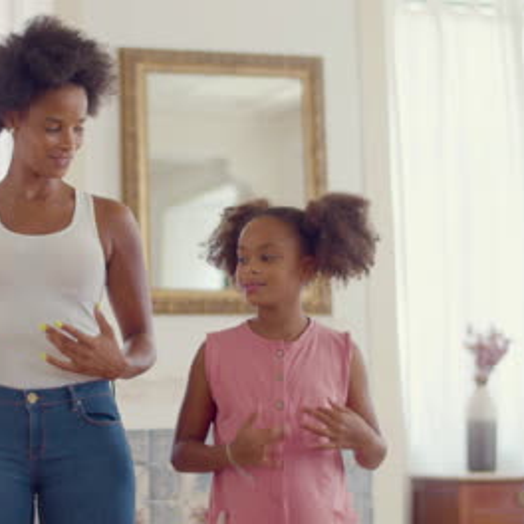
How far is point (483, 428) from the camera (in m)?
4.35
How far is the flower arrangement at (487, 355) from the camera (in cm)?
446.1
